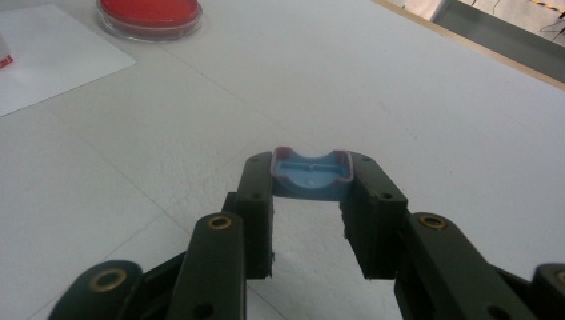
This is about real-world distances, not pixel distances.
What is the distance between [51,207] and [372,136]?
7.52 inches

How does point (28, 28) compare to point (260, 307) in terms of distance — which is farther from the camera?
point (28, 28)

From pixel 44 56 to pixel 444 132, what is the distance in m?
0.29

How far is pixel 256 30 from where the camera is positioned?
27.3 cm

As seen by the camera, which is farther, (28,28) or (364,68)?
(364,68)

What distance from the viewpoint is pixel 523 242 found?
0.576 feet

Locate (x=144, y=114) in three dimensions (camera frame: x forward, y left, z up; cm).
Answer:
(17.7, 8.4, 2.8)

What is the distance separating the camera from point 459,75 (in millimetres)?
301

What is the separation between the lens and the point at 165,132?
17.1cm

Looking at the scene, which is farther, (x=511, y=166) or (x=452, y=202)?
(x=511, y=166)

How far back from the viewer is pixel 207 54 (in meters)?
0.23

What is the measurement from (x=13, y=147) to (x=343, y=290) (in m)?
0.18

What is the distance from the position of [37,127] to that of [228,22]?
181 mm

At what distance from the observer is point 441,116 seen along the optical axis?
245 millimetres

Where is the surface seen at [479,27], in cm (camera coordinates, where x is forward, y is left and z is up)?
(140.6, -96.4, 64.7)

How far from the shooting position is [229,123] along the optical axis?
0.19 meters

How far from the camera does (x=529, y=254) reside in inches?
6.72
